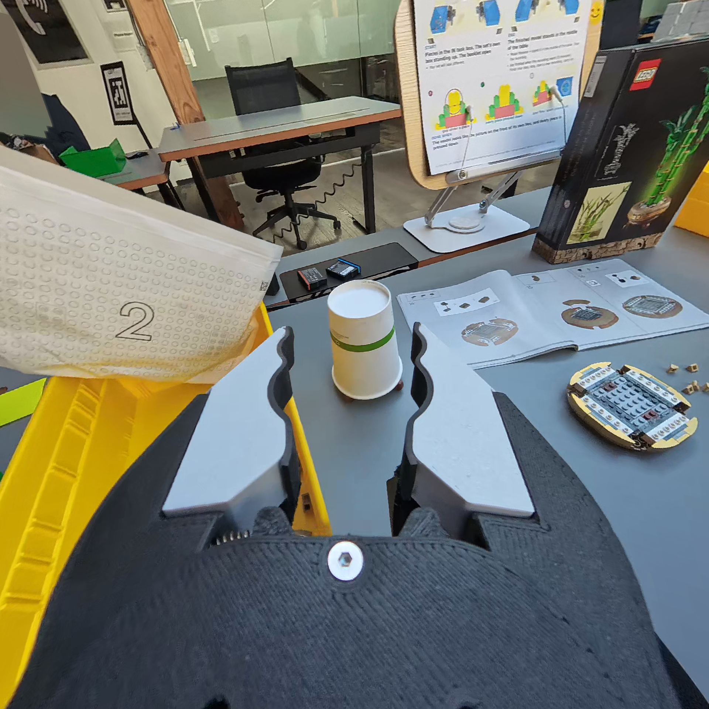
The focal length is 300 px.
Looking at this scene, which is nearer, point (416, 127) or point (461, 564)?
point (461, 564)

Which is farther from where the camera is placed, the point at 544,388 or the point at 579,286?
the point at 579,286

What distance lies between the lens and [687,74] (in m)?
0.354

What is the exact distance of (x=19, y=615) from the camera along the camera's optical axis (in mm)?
192

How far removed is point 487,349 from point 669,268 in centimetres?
36.5

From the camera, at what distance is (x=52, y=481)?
245 mm

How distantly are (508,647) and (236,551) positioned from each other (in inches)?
1.71

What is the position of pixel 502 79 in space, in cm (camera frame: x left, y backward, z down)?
(-22.1, -44.4, -41.0)

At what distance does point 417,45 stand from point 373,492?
56.3 centimetres

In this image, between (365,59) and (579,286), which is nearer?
(579,286)

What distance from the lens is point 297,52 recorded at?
3087 millimetres

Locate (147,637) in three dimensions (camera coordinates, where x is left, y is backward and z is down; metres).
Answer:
(0.029, -0.042, 0.040)

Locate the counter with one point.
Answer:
(613,518)

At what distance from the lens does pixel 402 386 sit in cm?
35.6

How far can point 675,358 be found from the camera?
0.357 m

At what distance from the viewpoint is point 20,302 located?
0.240m

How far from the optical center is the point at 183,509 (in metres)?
0.062

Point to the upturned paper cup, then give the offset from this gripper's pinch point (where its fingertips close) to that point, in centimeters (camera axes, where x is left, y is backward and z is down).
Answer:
[362,341], offset (-0.9, -13.6, 0.2)

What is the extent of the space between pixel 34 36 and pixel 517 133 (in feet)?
15.192
